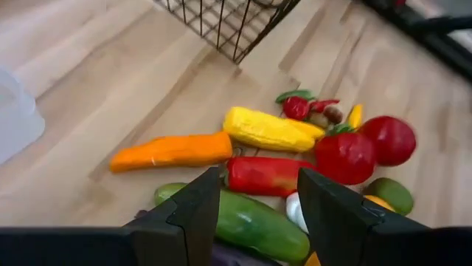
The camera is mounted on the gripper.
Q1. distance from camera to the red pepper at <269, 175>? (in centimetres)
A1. 25.5

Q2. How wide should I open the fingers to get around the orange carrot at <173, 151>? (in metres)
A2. 0.031

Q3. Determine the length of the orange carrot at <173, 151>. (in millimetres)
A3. 119

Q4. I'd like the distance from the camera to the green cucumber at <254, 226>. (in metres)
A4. 0.225

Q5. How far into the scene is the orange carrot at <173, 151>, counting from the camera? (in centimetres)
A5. 23.7

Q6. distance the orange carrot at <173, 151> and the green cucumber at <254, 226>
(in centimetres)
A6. 10.6

